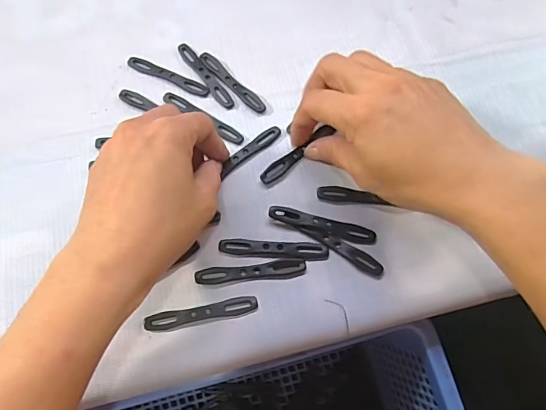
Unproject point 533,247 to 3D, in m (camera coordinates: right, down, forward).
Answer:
(0.120, 0.020, 0.217)

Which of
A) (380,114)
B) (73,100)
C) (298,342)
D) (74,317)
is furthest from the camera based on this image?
(73,100)

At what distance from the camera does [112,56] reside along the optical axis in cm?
32.7

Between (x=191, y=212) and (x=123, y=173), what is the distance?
0.039m

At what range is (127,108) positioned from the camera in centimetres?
31.5

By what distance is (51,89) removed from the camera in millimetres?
317

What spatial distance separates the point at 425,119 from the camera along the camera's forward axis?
232 millimetres

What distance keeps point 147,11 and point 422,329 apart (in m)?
0.314

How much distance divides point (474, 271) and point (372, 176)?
0.319 feet

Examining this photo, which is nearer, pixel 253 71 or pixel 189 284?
pixel 189 284

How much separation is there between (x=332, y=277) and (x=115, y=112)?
0.639 ft

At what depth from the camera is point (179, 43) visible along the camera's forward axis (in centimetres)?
33.3

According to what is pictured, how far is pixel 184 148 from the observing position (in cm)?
22.5

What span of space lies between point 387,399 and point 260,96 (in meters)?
0.282

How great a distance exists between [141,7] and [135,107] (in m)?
0.094

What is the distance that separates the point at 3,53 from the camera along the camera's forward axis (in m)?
0.324

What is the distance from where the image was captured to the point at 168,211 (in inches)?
8.23

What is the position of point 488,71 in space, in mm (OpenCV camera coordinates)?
(158, -99, 339)

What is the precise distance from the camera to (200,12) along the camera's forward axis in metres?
0.345

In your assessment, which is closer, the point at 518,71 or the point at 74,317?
the point at 74,317

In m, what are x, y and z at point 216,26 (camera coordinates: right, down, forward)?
(-0.045, -0.141, 0.341)

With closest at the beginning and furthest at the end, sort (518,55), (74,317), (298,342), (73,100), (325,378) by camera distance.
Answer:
(74,317), (298,342), (73,100), (518,55), (325,378)

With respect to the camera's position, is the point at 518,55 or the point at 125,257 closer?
the point at 125,257
